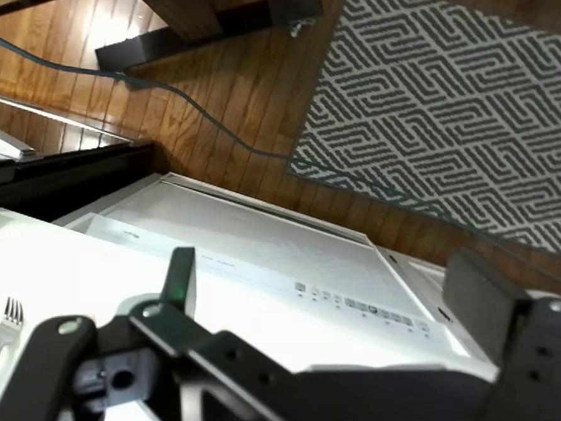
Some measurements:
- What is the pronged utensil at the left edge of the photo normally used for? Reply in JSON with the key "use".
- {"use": "picking up and eating food"}
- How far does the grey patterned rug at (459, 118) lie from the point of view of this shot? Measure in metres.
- 1.30 m
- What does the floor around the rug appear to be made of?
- It appears to be made of wood.
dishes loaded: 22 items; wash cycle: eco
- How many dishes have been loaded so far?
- 22 items
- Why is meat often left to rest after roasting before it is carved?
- Resting helps the meat hold on to its juices when it is cut.
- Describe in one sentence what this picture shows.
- A black gripper is held over a white appliance with an open door and a row of printed symbols, with a patterned rug and a cable on the floor beyond.
